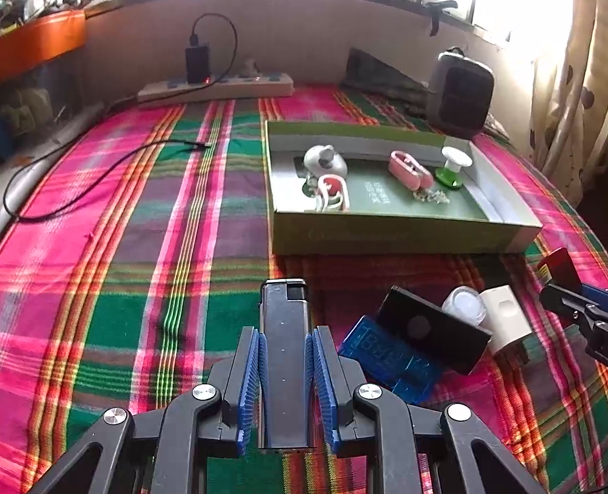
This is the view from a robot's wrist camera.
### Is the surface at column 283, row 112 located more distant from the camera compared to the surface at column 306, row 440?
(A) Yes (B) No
(A)

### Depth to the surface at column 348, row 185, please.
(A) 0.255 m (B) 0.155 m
(A)

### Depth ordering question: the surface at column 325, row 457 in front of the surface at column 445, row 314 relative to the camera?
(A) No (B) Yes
(B)

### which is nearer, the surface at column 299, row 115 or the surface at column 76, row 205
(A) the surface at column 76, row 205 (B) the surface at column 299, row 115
(A)

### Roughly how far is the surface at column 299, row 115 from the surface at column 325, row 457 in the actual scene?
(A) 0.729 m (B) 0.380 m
(B)

